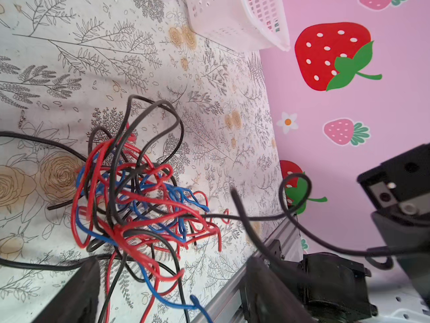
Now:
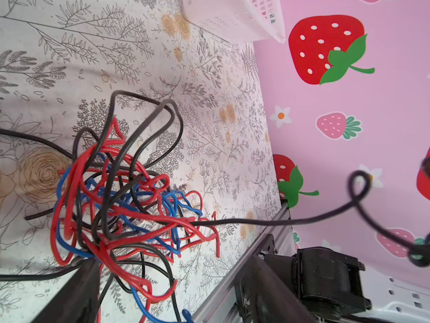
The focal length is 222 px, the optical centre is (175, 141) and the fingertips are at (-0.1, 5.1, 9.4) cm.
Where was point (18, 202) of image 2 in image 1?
[38, 201]
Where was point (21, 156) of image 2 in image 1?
[42, 159]
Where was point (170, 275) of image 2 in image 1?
[177, 267]
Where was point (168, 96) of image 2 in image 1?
[175, 104]
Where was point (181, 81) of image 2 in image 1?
[187, 89]
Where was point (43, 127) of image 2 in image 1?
[61, 133]
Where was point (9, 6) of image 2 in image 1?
[33, 26]
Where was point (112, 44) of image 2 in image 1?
[122, 57]
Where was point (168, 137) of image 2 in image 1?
[173, 141]
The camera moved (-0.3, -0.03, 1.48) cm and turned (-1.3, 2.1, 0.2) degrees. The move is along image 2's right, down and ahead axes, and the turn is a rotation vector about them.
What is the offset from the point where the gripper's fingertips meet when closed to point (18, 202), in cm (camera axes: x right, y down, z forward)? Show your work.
Match in image 1: (38, 201)
Lens distortion: small
With the camera's turn undone = (38, 201) rotated by (1.3, -2.1, -0.2) degrees = (28, 197)
Shift in x = 28 - 18 = 10 px
Pixels from centre = 28 - 175 = -147 px
Depth = (focal length * move right - pixels from centre * move ahead) / shift = (222 * (-0.3) - (-147) * 1.48) / 10 = (-66.6 - (-217.56)) / 10 = 150.96 / 10 = 15.1 cm
Right of the camera ~ -10.6 cm
Down from the camera ~ 3.9 cm
From the fingertips = (right, down, depth) - fingertips = (-10.6, 3.9, 15.1) - (-0.1, 5.1, 9.4) = (-10.5, -1.2, 5.7) cm
Would the fingertips close on that exact spot? no
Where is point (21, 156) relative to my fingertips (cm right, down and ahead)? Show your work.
Match in image 1: (42, 159)
Lens distortion: small
With the camera's turn undone = (42, 159) rotated by (1.3, -2.1, -0.2) degrees = (31, 155)
Shift in x = 31 - 21 = 10 px
Pixels from centre = 31 - 175 = -144 px
Depth = (focal length * move right - pixels from centre * move ahead) / shift = (222 * (-0.3) - (-144) * 1.48) / 10 = (-66.6 - (-213.12)) / 10 = 146.52 / 10 = 14.7 cm
Right of the camera = (x - centre x) * depth / focal length = (21 - 175) * 14.7 / 222 = -10.2 cm
Down from the camera = (y - centre y) * depth / focal length = (156 - 141) * 14.7 / 222 = 1.0 cm
From the fingertips = (right, down, depth) - fingertips = (-10.2, 1.0, 14.7) - (-0.1, 5.1, 9.4) = (-10.1, -4.1, 5.3) cm
Would the fingertips close on that exact spot? no
